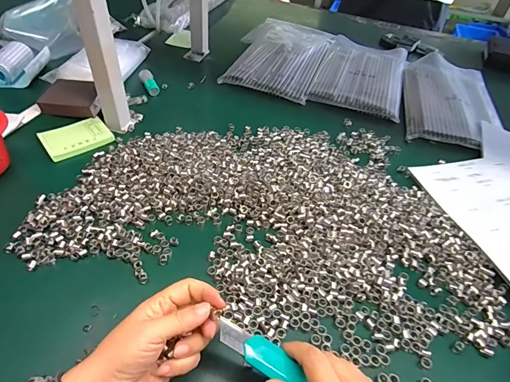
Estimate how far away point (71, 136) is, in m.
0.550
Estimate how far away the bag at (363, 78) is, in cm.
79.5
